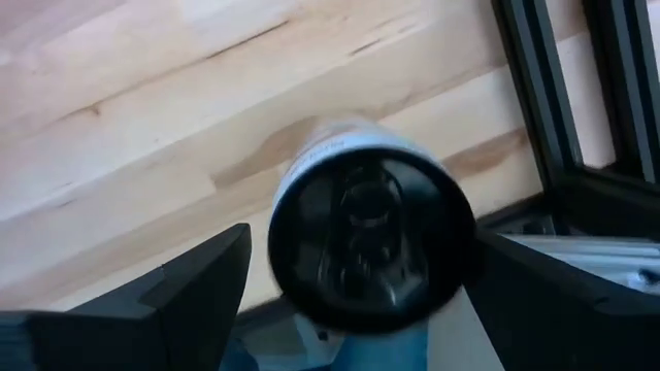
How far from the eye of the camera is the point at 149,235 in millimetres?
254

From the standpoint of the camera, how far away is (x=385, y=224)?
0.10 meters

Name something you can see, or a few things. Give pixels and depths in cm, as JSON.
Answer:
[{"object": "dark-topped silver can", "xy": [367, 223], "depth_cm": 10.4}]

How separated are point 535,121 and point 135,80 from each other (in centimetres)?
27.1

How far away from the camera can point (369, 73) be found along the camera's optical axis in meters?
0.23

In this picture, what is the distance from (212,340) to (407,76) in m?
0.20

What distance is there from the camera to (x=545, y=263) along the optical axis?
7.5cm

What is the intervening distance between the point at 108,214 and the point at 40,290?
0.09 metres

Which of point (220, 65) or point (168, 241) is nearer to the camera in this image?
point (220, 65)

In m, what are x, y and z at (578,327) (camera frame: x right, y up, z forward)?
(0.045, -0.026, 0.060)

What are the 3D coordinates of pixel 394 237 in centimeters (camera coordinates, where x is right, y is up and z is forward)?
(2.0, -1.6, 10.4)

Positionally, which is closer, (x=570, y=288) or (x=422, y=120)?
(x=570, y=288)

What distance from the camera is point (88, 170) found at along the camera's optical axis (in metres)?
0.24

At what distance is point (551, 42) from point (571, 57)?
0.03 m

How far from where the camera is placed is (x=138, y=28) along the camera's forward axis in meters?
0.21

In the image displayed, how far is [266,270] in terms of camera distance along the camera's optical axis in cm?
26.3

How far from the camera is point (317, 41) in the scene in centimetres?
21.9

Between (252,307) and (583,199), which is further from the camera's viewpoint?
(252,307)
